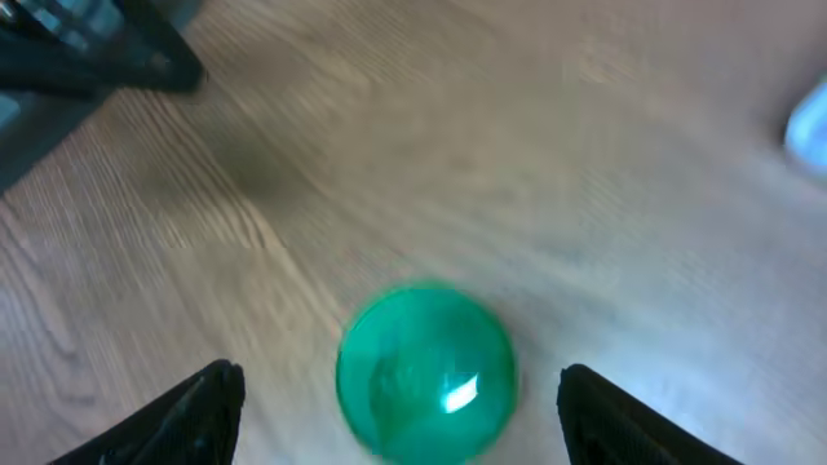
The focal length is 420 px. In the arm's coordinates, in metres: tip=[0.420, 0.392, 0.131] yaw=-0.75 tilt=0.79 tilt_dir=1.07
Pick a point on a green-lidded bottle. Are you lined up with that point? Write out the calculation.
Green-lidded bottle: pixel (427, 366)
Spot straight below the gripper: (444, 381)
Gap right in the image ≈ -0.006 m
Gap up in the image ≈ 0.005 m
Image right, in the arm's axes = (cos(yaw), sin(yaw)) = (cos(-0.75), sin(-0.75)) = (0.732, -0.682)
Image up, in the arm's axes = (-sin(yaw), cos(yaw)) = (0.682, 0.732)
Move = gap right * image right + gap up * image up = -0.006 * (0.732, -0.682) + 0.005 * (0.682, 0.732) = (-0.001, 0.008) m
Target = tip + move = (0.420, 0.392) + (-0.001, 0.008) = (0.419, 0.400) m
Distance to move = sqrt((-0.001)^2 + 0.008^2) = 0.008 m
Lined up (within 0.02 m)? 0.008 < 0.02, so yes
